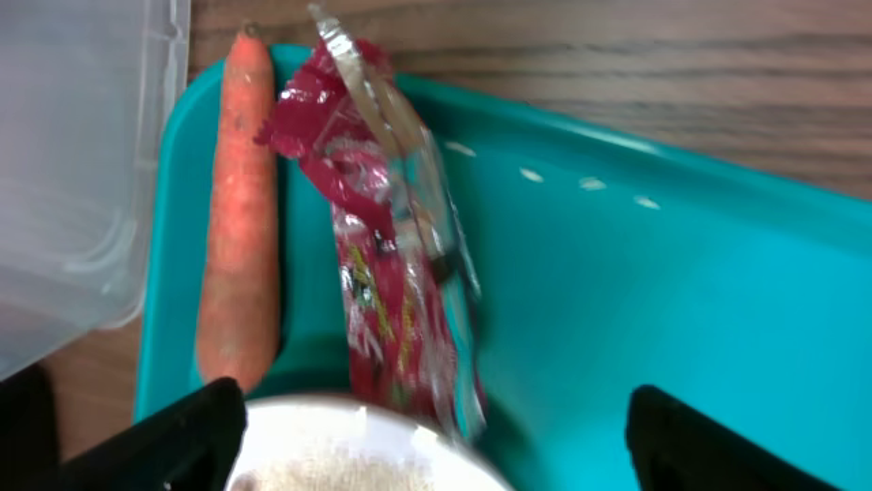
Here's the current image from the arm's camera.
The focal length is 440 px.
Operator: how much to nudge the hand left or right for the carrot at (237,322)
A rough figure will do.
Robot: left 68 millimeters
Operator: How far forward of the tool tip is the carrot, along the tool axis? A rough figure will do.
Robot: about 55 millimeters
